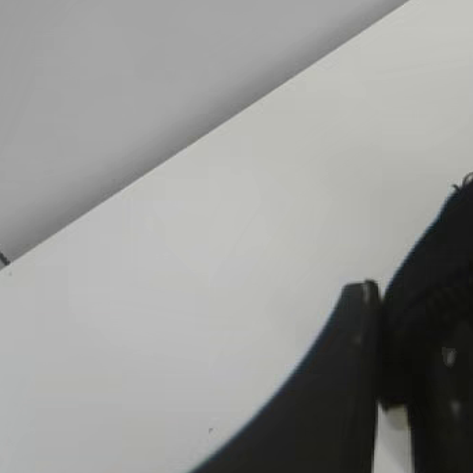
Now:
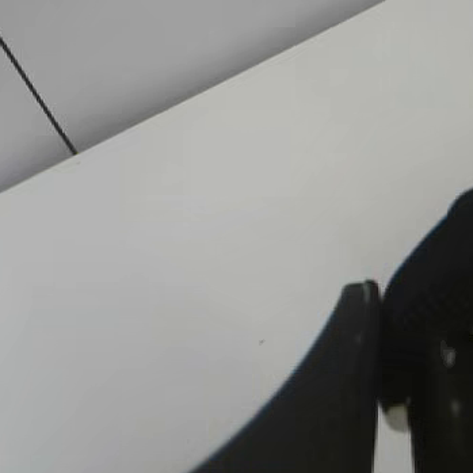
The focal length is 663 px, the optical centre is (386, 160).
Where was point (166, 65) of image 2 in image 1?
[94, 161]
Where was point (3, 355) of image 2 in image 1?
out of view
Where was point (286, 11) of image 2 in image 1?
[211, 91]
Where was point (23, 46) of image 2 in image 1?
out of view
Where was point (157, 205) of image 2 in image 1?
[97, 305]
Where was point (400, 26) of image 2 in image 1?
[324, 92]
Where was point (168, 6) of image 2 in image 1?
[90, 102]
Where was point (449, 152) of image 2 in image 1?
[384, 210]
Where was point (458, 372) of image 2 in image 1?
on the gripper
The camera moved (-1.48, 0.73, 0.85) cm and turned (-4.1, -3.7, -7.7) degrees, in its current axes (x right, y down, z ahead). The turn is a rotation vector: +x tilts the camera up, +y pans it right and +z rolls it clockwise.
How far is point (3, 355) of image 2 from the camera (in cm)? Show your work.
Same point in image 1: out of view, so can't triangulate
Depth ~ 32.2 cm
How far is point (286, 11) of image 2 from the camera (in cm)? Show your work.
Same point in image 1: (211, 91)
Lens distortion: small
Corrected for the turn = (211, 91) rotated by (4.1, 3.7, 7.7) degrees = (268, 24)
Shift in x = 268 - 286 = -18 px
Pixels from centre = 268 - 386 = -118 px
Depth = (focal length * move right - pixels from centre * move ahead) / shift = (663 * (-1.48) - (-118) * 0.85) / (-18) = (-981.24 - (-100.3)) / (-18) = -880.94 / (-18) = 48.9 cm
